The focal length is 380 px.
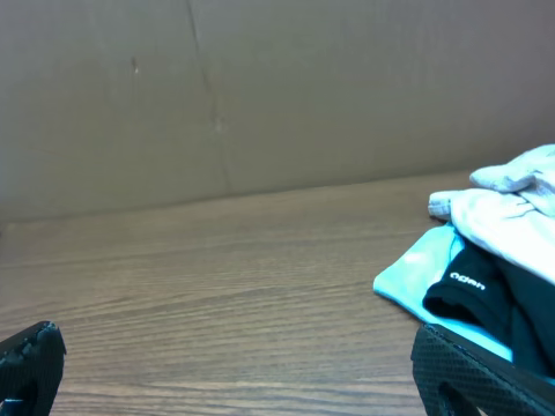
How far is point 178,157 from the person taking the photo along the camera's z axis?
0.613 metres

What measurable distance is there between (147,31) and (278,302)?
0.412 m

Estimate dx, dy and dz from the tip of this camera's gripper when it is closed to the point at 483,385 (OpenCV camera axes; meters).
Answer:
(0.049, -0.001, -0.020)

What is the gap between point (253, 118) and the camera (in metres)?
0.581

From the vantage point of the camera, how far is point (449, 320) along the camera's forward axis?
1.103ft

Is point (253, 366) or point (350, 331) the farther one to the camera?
point (350, 331)

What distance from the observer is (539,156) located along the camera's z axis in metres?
0.520

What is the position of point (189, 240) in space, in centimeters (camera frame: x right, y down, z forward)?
(-12.8, 4.7, 53.0)

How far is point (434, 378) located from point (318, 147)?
0.534 m

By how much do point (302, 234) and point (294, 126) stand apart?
18.1 cm

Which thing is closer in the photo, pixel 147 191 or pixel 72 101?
pixel 72 101

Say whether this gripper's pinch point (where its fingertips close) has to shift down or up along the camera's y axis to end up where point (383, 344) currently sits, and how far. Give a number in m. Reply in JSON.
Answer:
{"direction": "down", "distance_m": 0.081}

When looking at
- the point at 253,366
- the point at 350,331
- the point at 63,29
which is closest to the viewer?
the point at 253,366

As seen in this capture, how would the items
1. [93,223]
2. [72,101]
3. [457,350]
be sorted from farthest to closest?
[93,223] → [72,101] → [457,350]

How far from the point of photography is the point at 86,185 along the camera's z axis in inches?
25.23

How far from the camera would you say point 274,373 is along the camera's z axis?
1.021 feet

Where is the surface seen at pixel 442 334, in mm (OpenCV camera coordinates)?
(37, 28, 88)

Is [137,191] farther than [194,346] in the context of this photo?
Yes

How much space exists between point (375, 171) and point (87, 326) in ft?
1.559

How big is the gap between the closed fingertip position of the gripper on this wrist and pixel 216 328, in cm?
28.8

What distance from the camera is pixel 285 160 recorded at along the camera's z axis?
617 mm

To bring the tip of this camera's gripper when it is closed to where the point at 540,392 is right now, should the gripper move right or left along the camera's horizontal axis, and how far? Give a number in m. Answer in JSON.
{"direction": "right", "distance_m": 0.053}

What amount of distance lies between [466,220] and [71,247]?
0.541 metres

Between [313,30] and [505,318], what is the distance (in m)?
0.411

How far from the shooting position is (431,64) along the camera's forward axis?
0.548 metres

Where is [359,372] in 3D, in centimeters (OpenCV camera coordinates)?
(6.4, 13.1, 30.5)

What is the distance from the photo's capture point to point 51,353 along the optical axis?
0.278 feet
